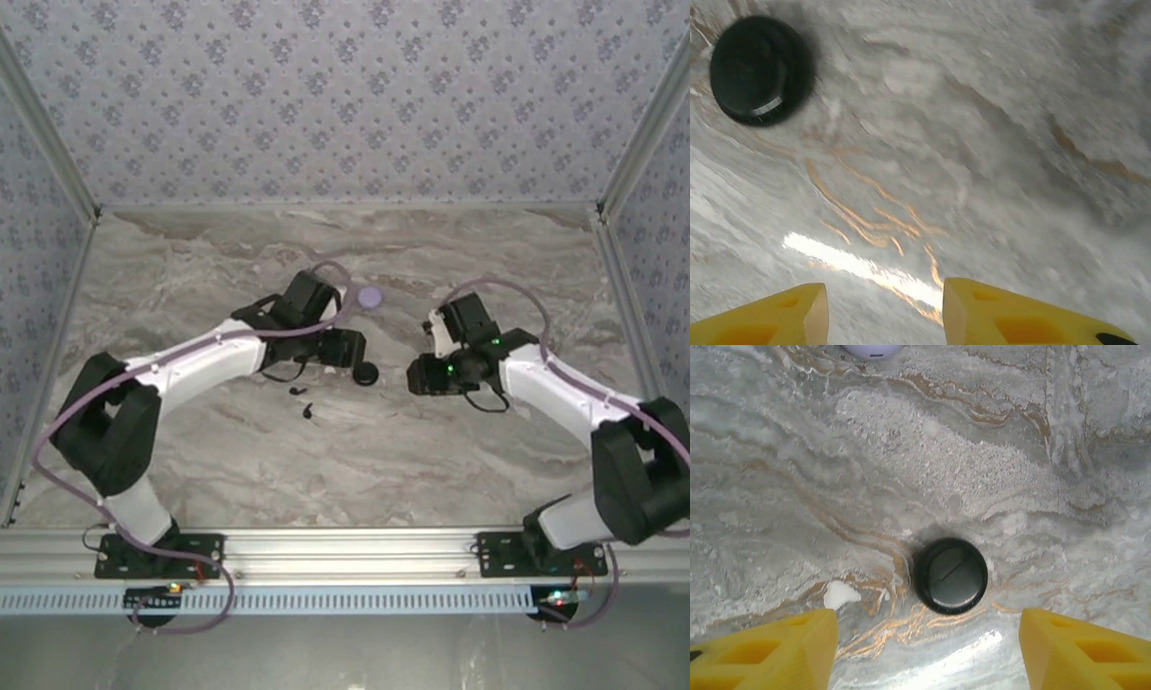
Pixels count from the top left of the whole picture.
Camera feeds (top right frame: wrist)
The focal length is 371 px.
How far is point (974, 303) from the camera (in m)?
0.076
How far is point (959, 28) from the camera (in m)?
0.142
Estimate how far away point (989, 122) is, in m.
0.141
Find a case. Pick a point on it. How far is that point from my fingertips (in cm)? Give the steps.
Where the fingertips would meet: at (884, 296), depth ≈ 9.4 cm
Case: at (759, 70), depth ≈ 15.6 cm
Forward = object depth - fingertip depth = 15.6 - 9.4 = 6.2 cm
Right of the fingertips ≈ -5.2 cm
Down from the fingertips ≈ -7.2 cm
Total distance = √(forward² + right² + down²) = √(6.2² + (-5.2)² + (-7.2)²) = 10.8 cm
